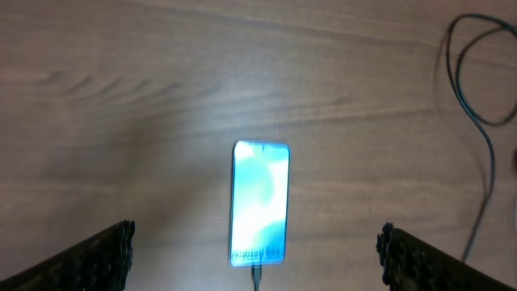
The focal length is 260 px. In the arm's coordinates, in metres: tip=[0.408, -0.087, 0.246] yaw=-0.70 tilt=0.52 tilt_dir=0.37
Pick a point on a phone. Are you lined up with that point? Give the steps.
Phone: at (261, 158)
Where the gripper would land: (206, 170)
Error right in the image: about 0.069 m
Error up in the image: about 0.016 m
Image right, in the arm's axes = (cos(yaw), sin(yaw)) = (cos(-0.70), sin(-0.70)) = (0.765, -0.644)
Image up, in the arm's axes = (-sin(yaw), cos(yaw)) = (0.644, 0.765)
Move = error right * image right + error up * image up = 0.069 * (0.765, -0.644) + 0.016 * (0.644, 0.765) = (0.063, -0.032) m
Target = tip + move = (0.408, -0.087) + (0.063, -0.032) = (0.471, -0.119) m
Length of the move = sqrt(0.063^2 + (-0.032)^2) = 0.071 m
Lined up (within 0.02 m)? 0.071 >= 0.02, so no
